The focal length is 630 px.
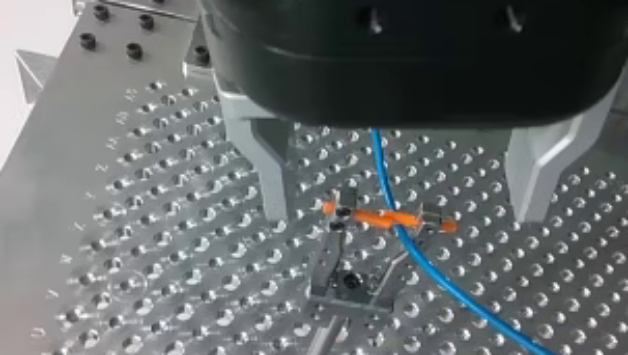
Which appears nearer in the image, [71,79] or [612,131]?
[71,79]

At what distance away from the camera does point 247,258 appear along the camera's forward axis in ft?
1.144

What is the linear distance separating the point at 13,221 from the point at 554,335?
11.85 inches

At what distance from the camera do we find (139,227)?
35.0 cm

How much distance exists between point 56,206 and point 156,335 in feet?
0.303

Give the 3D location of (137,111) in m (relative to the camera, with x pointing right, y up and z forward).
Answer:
(-0.108, 0.041, 0.397)

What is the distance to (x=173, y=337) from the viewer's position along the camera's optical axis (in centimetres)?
31.7

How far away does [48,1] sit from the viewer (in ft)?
1.621

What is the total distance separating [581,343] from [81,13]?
38.1cm

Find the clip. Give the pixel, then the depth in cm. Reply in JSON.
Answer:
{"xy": [353, 285], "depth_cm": 21.1}

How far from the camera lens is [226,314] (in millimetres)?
330

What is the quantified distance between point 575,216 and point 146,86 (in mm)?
293

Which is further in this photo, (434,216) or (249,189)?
(249,189)

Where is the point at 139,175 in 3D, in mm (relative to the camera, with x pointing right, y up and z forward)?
(-100, 1, 372)

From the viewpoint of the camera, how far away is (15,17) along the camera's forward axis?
476mm

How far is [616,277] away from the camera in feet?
1.268

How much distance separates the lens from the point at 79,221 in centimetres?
34.7

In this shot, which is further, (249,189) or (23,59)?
(23,59)
